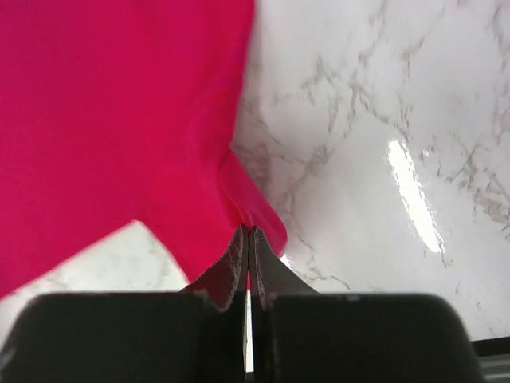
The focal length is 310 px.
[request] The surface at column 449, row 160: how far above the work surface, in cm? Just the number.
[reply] 0.0
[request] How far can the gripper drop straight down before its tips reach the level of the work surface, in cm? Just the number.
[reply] 10.1
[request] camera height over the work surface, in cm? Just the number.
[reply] 23.6
